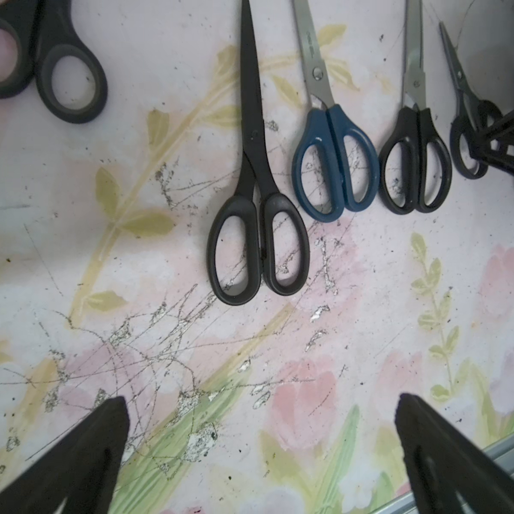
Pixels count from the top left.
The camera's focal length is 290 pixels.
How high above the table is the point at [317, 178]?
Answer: 0 millimetres.
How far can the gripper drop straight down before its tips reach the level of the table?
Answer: 102 millimetres.
